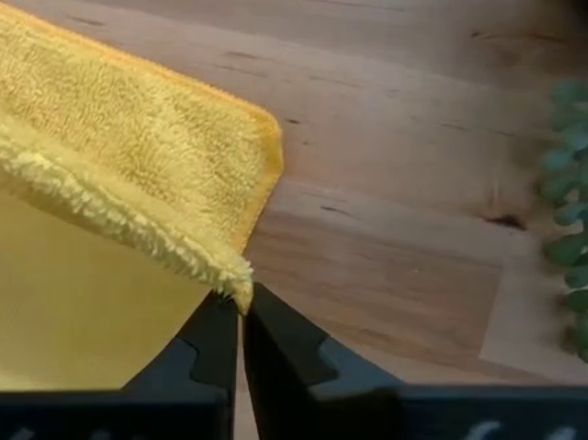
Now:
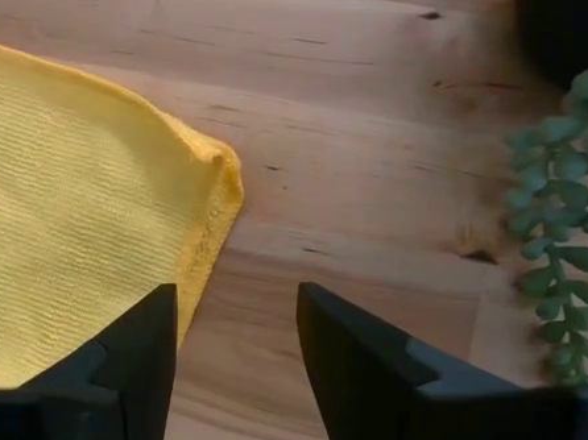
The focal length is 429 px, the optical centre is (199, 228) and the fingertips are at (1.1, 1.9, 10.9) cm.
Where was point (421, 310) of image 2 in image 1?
[442, 275]
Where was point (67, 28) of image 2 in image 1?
out of view
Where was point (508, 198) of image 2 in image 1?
[544, 159]
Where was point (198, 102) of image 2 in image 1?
[215, 48]
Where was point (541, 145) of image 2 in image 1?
[587, 102]
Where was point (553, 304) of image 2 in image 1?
[583, 273]
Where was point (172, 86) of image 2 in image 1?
[186, 30]
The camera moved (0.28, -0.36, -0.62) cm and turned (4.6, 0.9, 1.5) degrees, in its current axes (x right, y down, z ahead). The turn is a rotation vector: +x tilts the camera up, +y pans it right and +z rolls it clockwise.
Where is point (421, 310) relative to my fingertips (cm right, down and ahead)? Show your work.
Match in image 1: (442, 275)
Lens distortion: small, but the shift is too small to rely on once the turn is undone
Depth by eye ≈ 15.3 cm
Right of the camera = (x - centre x) · depth / focal length = (421 - 199) · 15.3 / 429 = 7.9 cm
Down from the camera = (y - centre y) · depth / focal length = (310 - 228) · 15.3 / 429 = 2.9 cm
From the fingertips = (right, down, depth) - fingertips = (7.9, 2.9, 15.3) - (1.1, 1.9, 10.9) = (6.8, 1.0, 4.4) cm
Between the fingers? no
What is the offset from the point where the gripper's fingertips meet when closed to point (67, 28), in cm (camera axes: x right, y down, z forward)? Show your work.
Match in image 1: out of view, so can't triangulate
Depth by eye ≈ 16.9 cm
Right of the camera ≈ -5.3 cm
Down from the camera ≈ -8.0 cm
From the fingertips = (right, down, depth) - fingertips = (-5.3, -8.0, 16.9) - (1.1, 1.9, 10.9) = (-6.4, -9.9, 6.0) cm
Between the fingers? no
